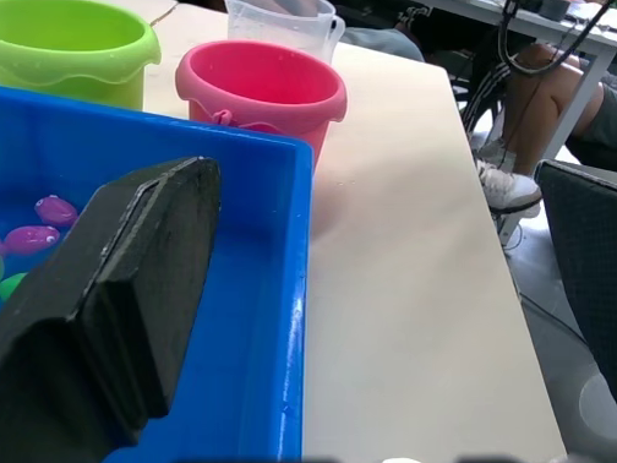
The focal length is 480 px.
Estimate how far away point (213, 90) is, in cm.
28.8
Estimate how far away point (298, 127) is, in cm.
30.4
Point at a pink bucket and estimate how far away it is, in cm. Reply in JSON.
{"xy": [244, 83], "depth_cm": 37.6}
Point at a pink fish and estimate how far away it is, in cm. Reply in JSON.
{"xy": [55, 212], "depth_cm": 27.6}
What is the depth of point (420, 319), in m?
0.304
